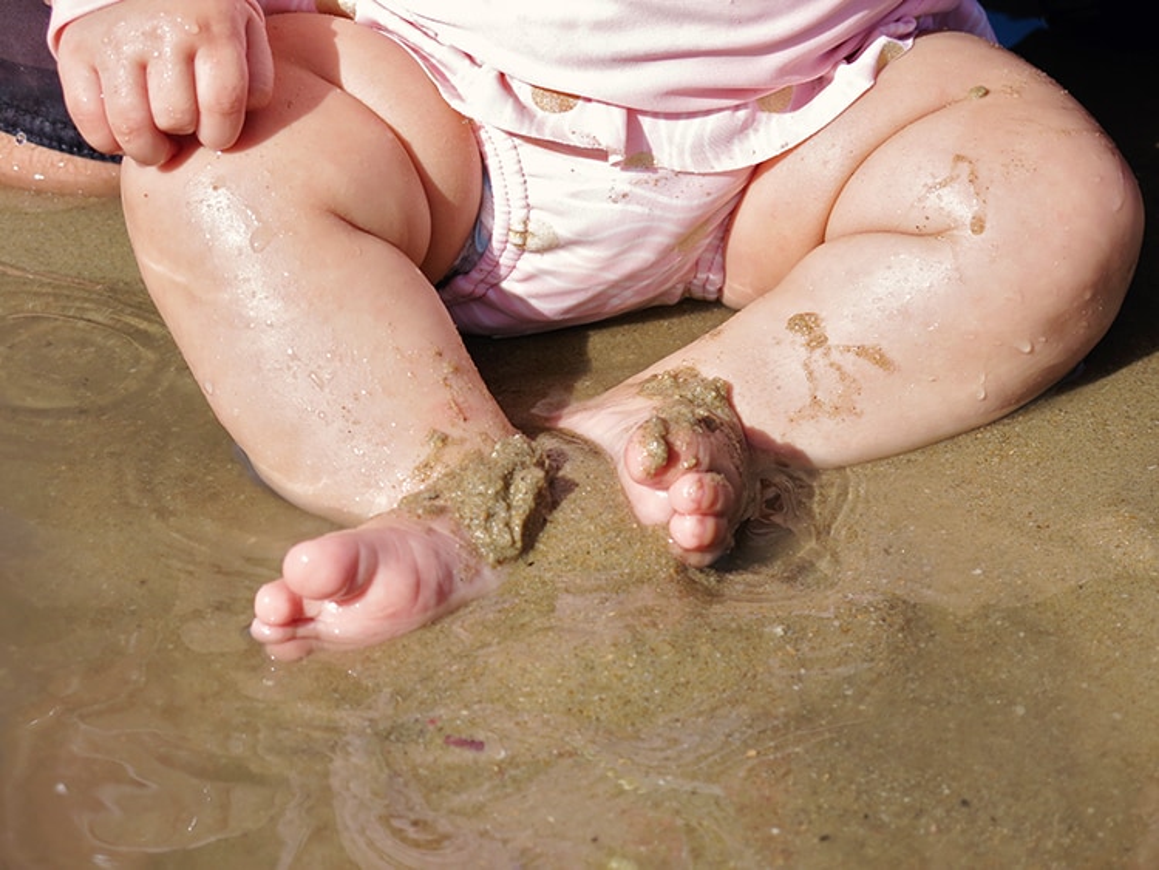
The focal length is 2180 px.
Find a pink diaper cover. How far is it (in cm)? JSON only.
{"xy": [584, 238], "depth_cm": 84.7}
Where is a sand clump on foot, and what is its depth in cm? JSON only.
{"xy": [492, 498], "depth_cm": 74.4}
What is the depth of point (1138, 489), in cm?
79.0
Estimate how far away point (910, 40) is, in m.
0.858
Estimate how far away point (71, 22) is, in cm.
76.8
